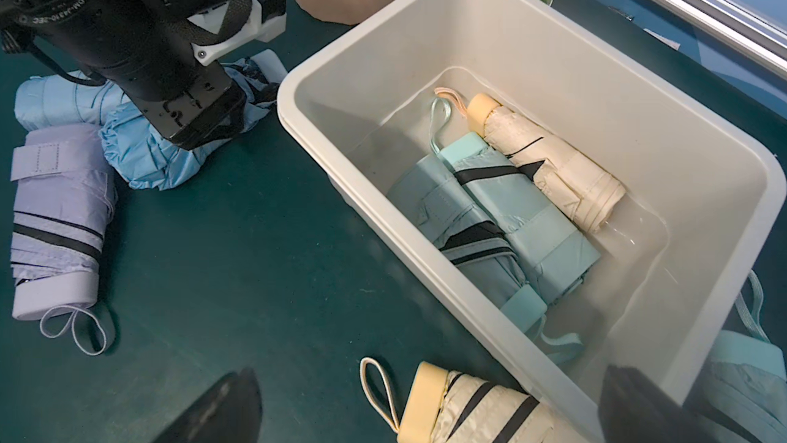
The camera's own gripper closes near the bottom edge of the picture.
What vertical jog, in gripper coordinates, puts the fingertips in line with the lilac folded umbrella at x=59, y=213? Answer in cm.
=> 10.3 cm down
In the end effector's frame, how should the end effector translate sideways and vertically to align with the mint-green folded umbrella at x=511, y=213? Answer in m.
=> 0.075 m right / 0.105 m down
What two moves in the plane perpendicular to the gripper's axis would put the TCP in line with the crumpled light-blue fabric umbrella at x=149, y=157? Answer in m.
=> 0.250 m left / 0.067 m down
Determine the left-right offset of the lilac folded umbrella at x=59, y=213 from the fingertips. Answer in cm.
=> 32.0 cm left
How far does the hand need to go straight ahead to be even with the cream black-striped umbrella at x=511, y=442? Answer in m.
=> 0.117 m
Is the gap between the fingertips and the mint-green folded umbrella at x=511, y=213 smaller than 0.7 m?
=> yes
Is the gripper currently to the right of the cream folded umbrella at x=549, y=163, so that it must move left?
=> no
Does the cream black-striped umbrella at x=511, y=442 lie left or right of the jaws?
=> right
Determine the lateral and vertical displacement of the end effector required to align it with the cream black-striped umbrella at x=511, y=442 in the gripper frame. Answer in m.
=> 0.061 m right / 0.199 m down
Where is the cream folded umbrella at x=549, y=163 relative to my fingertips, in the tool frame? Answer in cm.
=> 11.3 cm right / 7.4 cm down / 27.9 cm forward
